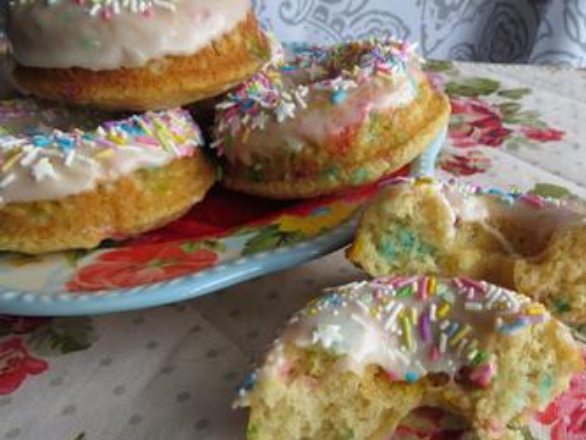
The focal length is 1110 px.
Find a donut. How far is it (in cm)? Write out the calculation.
Pixel: (405, 365)
Edge pixels: (240, 393), (571, 340)
Apparent span = √((571 − 240)² + (393 − 340)²) = 335 px
Physical span ≈ 7.5 cm
Distance = focal length × physical span ÷ apparent span = 1110 × 7.5 ÷ 335 = 24.9 cm
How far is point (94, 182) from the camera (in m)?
0.289
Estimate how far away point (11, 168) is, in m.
0.285
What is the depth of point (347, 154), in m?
0.305
